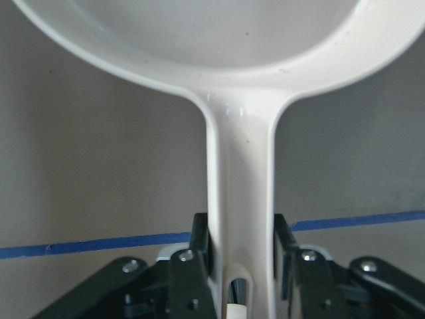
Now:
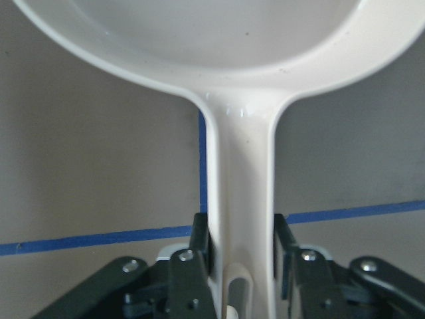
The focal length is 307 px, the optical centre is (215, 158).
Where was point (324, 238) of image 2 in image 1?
[328, 245]
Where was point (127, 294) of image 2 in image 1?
on the gripper
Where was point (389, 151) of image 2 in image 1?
[389, 164]
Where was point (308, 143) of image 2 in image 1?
[314, 156]
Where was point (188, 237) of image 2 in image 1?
hidden
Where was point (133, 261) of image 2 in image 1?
on the gripper
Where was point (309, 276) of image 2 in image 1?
on the gripper
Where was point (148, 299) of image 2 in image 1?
on the gripper
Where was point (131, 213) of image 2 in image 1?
[148, 219]
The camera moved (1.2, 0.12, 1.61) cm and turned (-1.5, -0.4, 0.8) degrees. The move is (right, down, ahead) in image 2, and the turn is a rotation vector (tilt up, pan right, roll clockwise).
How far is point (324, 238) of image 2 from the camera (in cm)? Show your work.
Match in image 1: (328, 245)
Lens distortion: small
Without the rotation = (328, 245) rotated by (1.5, 0.4, -0.8) degrees = (331, 235)
Disparity in x = 331 - 324 = 7 px, too small to triangulate
Estimated depth ≈ 26.0 cm
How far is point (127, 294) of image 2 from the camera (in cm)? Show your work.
Match in image 1: it moves with the camera, so can't triangulate
Estimated depth ≈ 9.6 cm
